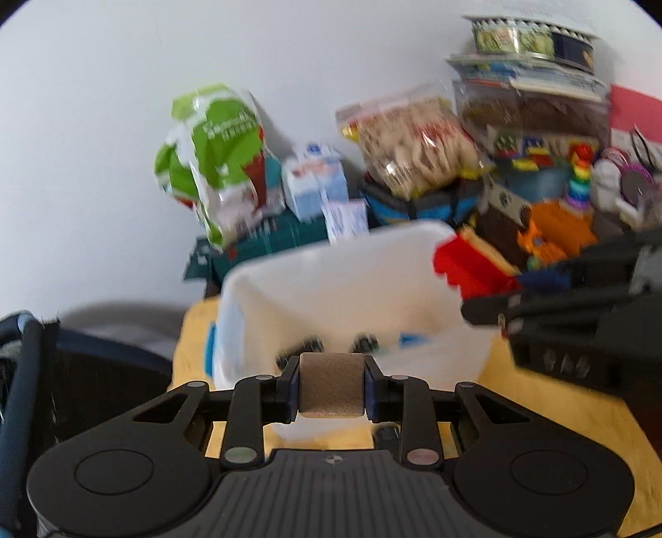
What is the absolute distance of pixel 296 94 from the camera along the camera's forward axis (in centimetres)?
55.1

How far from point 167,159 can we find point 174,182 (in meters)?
0.047

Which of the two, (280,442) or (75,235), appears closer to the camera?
(280,442)

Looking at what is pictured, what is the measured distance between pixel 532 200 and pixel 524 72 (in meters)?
0.290

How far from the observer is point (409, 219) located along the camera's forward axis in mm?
542

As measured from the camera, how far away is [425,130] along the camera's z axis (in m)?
0.498

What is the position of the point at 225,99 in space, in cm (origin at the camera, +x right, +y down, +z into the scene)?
(-20.0, -37.0, 47.7)

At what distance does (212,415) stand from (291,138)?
64.7 centimetres

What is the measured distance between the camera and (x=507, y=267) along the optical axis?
43.9 cm

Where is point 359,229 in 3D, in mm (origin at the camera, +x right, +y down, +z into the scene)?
(50, -115, 537)

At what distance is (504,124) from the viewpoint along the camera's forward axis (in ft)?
1.537

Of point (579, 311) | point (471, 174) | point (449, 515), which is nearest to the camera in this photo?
point (449, 515)

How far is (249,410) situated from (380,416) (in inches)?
1.81

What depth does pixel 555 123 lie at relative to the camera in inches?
17.77

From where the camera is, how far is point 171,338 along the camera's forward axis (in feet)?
2.836

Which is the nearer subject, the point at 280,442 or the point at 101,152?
the point at 280,442

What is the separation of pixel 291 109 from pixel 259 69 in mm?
116

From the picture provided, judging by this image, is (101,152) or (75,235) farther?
(75,235)

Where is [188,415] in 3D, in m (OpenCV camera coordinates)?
(-0.040, 0.034, 0.075)

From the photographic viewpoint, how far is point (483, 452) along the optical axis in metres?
0.057

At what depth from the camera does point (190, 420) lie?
0.073m

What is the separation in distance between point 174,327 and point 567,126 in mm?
1150

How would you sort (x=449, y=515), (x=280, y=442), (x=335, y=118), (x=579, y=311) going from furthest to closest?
1. (x=335, y=118)
2. (x=280, y=442)
3. (x=579, y=311)
4. (x=449, y=515)
